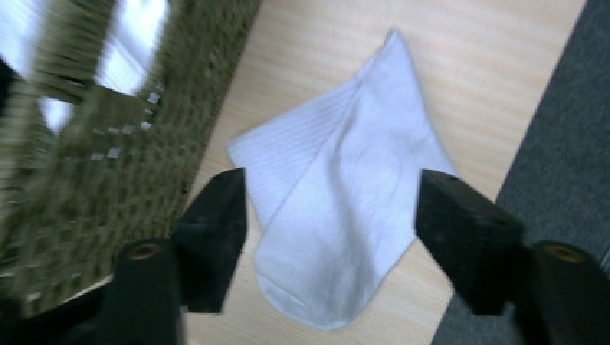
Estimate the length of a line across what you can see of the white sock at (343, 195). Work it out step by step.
True size ≈ 13.1 cm
Opposite edges: (255, 256), (433, 134)
Size in pixels = √((433 - 255)² + (256 - 134)²) = 216 px
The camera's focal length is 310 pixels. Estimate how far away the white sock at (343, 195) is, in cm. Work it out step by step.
Depth = focal length × true size / size in pixels = 310 × 13.1 / 216 = 18.8 cm
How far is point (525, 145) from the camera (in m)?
0.769
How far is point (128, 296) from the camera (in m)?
0.054
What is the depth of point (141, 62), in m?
0.181
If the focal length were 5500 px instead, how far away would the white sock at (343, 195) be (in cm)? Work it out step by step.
Depth = focal length × true size / size in pixels = 5500 × 13.1 / 216 = 333.6 cm
